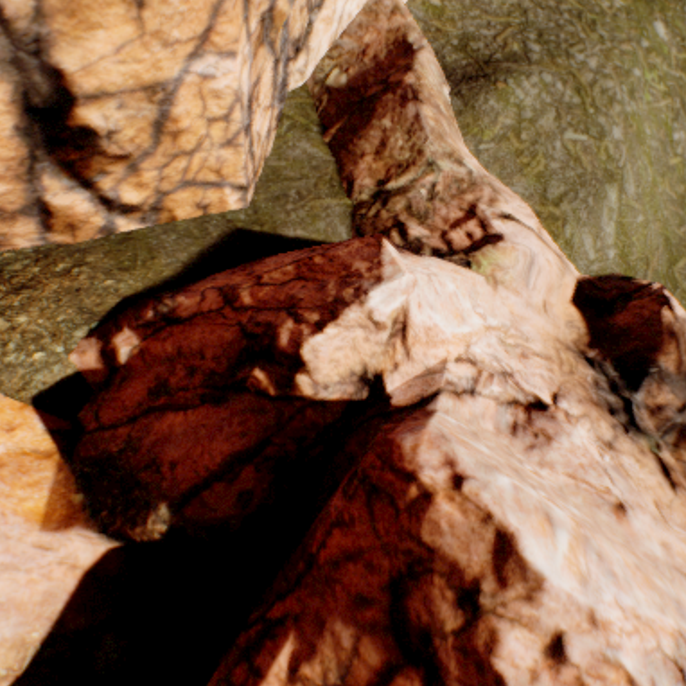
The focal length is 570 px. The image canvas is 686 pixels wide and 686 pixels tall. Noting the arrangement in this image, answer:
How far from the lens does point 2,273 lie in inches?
545

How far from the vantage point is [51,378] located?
12.8m

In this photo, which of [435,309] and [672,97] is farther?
[672,97]

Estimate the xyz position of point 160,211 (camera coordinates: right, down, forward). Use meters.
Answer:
(-4.51, -3.44, 15.21)

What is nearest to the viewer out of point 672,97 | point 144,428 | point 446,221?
point 144,428

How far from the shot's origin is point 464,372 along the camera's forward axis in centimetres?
1246

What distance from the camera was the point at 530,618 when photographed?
286 inches

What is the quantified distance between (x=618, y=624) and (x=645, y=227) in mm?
17816

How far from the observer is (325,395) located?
1122cm

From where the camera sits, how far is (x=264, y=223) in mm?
16328

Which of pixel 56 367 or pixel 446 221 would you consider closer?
pixel 56 367

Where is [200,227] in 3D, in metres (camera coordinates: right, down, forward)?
(-3.69, -3.18, 15.86)

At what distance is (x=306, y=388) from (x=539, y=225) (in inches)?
440

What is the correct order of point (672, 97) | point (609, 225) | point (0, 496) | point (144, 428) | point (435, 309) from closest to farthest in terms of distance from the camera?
point (0, 496)
point (144, 428)
point (435, 309)
point (609, 225)
point (672, 97)

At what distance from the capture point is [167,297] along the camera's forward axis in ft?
44.2

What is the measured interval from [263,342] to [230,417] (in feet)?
4.84

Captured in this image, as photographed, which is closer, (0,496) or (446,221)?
(0,496)

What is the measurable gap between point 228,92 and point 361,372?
719 cm

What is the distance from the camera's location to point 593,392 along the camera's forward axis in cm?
1449

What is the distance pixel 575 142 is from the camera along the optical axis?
19903mm

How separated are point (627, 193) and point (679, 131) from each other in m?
6.81

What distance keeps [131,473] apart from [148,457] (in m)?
0.35

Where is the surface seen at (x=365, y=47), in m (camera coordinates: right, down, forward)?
(0.83, -10.57, 19.57)
